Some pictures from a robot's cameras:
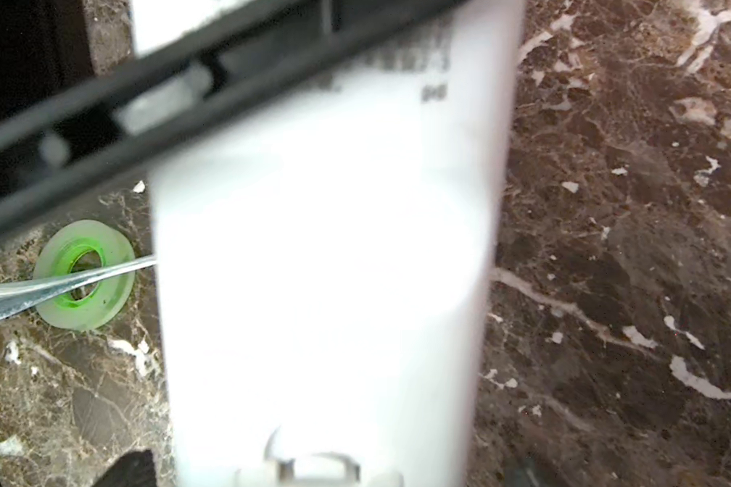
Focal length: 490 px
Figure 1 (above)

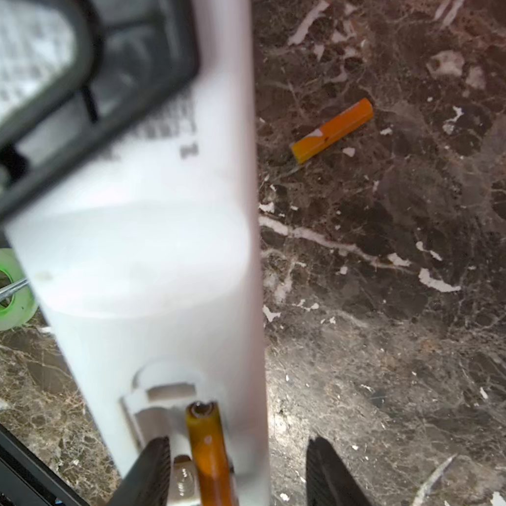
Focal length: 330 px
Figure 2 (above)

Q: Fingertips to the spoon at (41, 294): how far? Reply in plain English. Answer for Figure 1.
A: Straight-line range from the fingertips to the spoon at (41, 294): 19.7 cm.
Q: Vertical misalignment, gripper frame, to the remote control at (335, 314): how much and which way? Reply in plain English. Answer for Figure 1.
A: In the end effector frame, the vertical misalignment between the approach axis and the remote control at (335, 314) is 4.5 cm up.
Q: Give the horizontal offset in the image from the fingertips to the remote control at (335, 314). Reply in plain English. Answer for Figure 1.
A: The lateral shift required before the jaws line up with the remote control at (335, 314) is 0.2 cm to the right.
